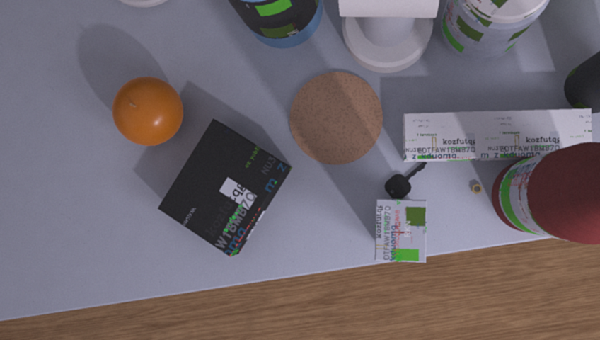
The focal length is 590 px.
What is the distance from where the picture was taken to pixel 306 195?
25.65 inches

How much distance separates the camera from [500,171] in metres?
0.626

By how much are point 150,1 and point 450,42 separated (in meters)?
0.338

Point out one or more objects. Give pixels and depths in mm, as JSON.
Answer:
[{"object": "key", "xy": [401, 183], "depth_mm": 635}, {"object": "box", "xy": [224, 188], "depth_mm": 622}]

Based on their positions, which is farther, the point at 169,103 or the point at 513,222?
the point at 169,103

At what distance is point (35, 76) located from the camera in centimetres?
70.2

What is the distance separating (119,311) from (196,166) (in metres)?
1.052

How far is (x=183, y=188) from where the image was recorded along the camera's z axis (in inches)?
24.73

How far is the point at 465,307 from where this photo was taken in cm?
143.0

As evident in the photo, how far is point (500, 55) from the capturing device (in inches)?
24.26

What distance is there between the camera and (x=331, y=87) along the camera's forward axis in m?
0.650

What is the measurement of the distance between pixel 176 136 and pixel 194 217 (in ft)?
0.348

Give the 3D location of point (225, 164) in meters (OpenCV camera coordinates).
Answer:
(-0.079, -0.006, 0.624)

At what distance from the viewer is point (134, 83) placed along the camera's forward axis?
2.036 ft

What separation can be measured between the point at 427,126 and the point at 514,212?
0.406 feet

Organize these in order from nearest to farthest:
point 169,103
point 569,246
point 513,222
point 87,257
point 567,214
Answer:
1. point 567,214
2. point 513,222
3. point 169,103
4. point 87,257
5. point 569,246

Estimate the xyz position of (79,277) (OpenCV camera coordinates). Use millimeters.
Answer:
(-254, 124, 681)

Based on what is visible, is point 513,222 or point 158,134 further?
point 158,134
